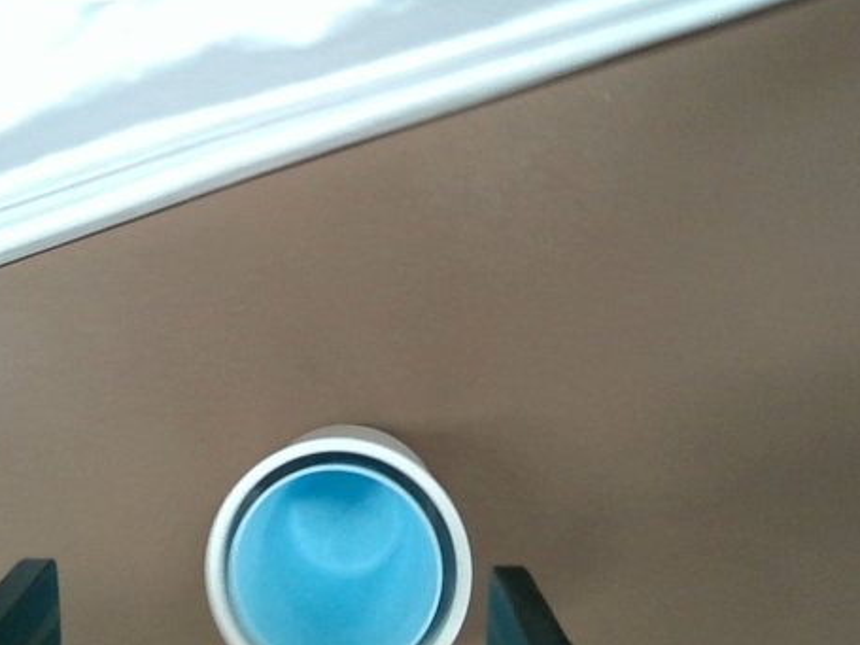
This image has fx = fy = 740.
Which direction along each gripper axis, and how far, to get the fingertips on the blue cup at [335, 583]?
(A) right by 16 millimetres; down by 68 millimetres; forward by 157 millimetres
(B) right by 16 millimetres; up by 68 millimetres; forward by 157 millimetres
(A) right by 16 millimetres; down by 68 millimetres; forward by 157 millimetres
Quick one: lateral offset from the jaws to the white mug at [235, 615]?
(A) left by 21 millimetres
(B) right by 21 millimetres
(A) left by 21 millimetres
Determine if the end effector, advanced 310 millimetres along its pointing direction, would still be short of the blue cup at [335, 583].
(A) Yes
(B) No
(B) No
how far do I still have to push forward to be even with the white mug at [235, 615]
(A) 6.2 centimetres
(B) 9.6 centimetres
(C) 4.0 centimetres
(B) 9.6 centimetres
